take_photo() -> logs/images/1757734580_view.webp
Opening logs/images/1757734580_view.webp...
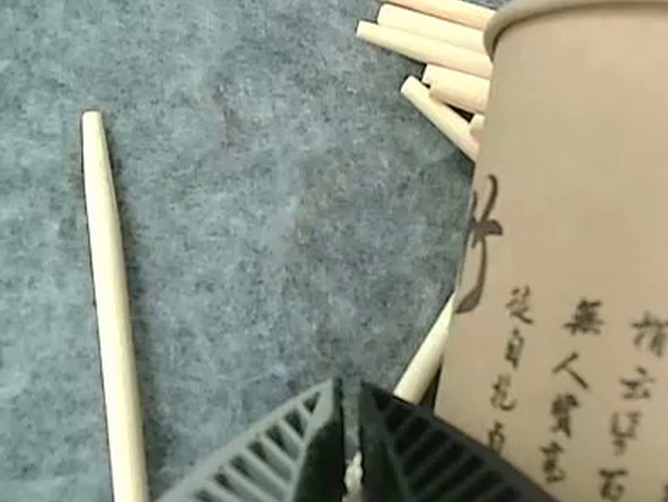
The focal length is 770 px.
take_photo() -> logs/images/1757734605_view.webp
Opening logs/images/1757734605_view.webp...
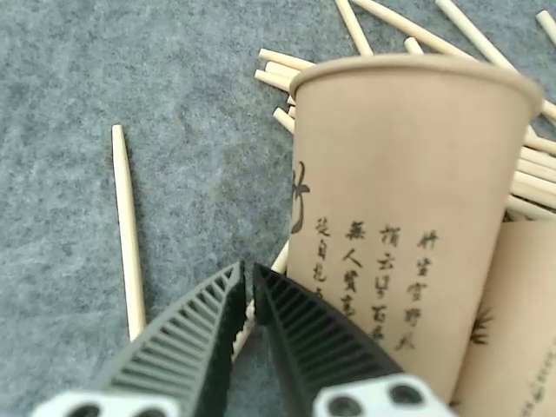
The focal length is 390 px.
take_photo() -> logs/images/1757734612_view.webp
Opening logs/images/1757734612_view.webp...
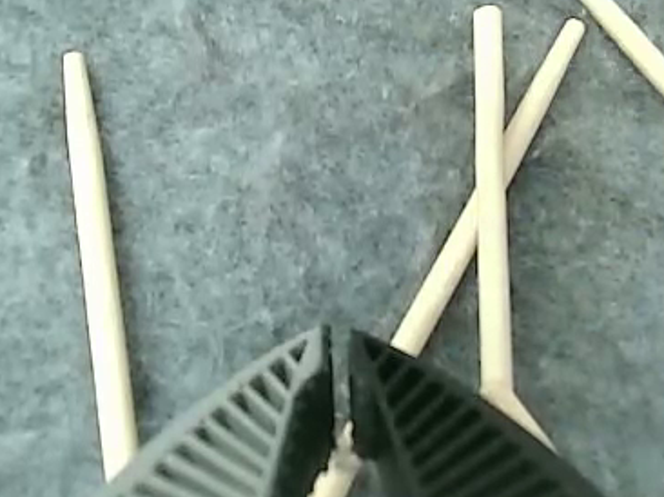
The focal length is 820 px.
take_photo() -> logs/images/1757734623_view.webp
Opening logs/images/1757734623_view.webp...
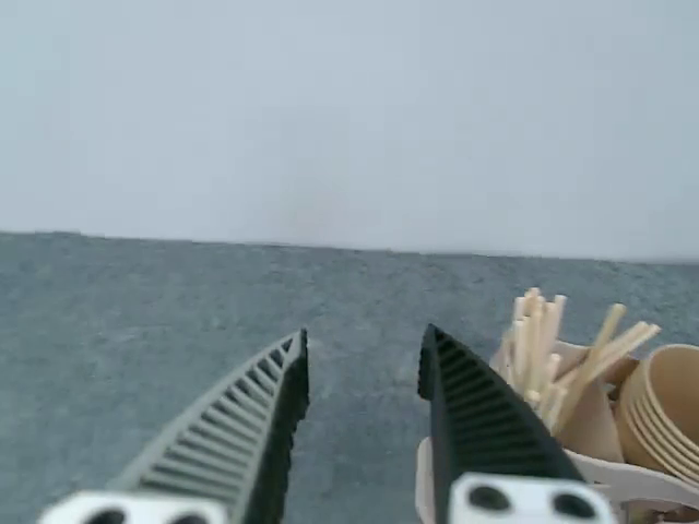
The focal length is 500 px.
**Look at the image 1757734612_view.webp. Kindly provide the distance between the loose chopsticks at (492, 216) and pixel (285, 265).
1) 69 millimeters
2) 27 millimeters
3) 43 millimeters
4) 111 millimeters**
3

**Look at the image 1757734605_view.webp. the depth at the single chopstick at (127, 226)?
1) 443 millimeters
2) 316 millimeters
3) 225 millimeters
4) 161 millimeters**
4

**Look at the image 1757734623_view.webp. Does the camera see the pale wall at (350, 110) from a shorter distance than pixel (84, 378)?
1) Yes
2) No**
2

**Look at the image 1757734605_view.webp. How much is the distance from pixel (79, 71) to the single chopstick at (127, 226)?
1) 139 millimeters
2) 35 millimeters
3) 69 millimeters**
3

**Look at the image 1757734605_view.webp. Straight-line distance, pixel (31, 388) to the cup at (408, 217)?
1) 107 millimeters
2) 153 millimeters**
2

